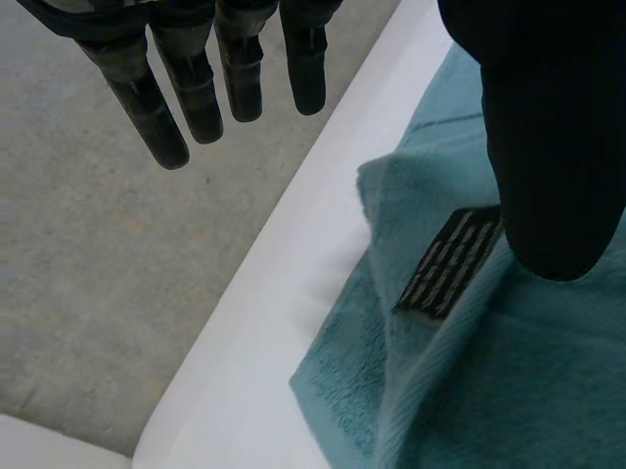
What's the depth to pixel (311, 161)? 540 mm
How far into the scene is pixel (204, 175), counting from the camera? 523 mm
Estimate the real-world distance between pixel (193, 183) and pixel (311, 161). 164 mm
